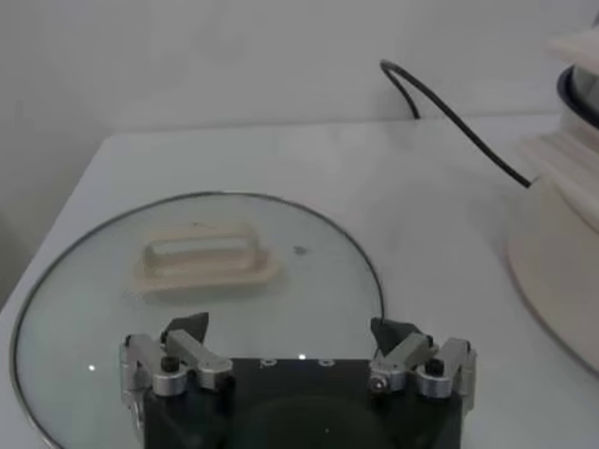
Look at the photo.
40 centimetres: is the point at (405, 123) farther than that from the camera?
yes
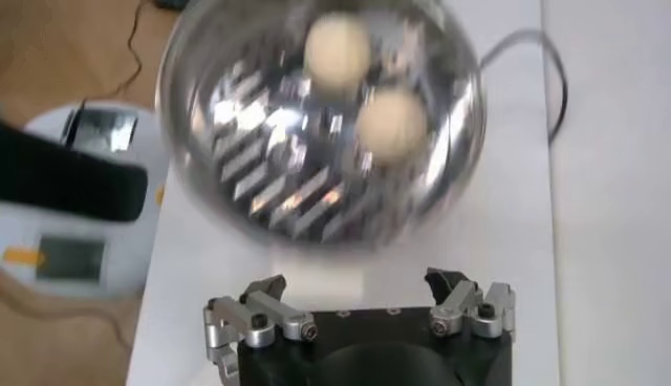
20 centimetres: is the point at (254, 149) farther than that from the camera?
yes
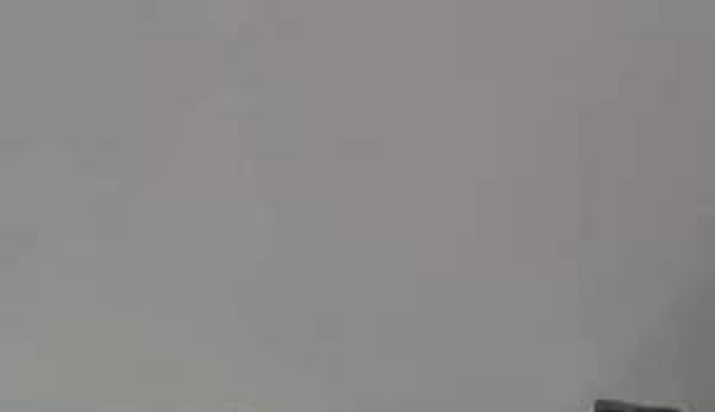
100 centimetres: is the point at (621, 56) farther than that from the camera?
no
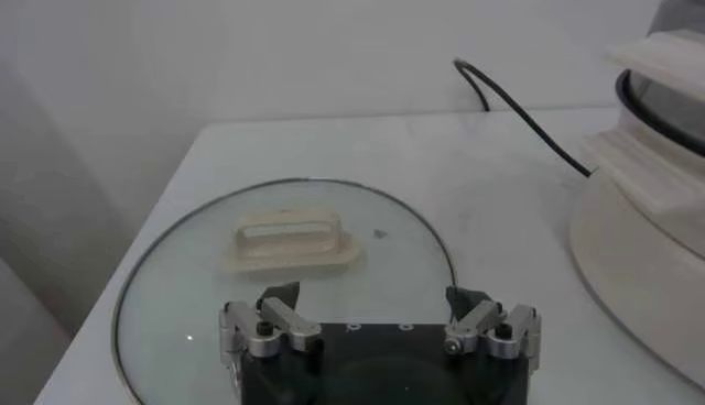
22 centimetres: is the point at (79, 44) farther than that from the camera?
yes
